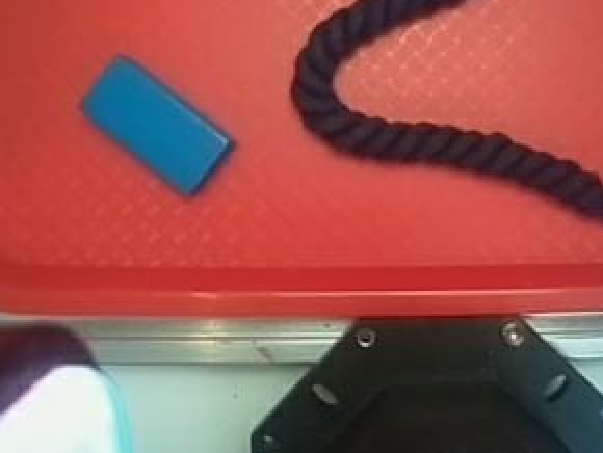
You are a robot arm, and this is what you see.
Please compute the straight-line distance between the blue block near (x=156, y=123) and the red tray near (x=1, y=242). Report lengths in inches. About 3 inches.
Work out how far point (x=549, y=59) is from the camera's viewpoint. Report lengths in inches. Roughly 11 inches from the viewpoint.
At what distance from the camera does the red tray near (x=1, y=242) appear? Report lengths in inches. 12 inches or so.
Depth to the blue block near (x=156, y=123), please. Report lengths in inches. It's roughly 11 inches from the lens.
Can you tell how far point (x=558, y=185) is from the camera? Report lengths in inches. It's 11 inches away.
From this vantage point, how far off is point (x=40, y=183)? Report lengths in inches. Its depth is about 12 inches.
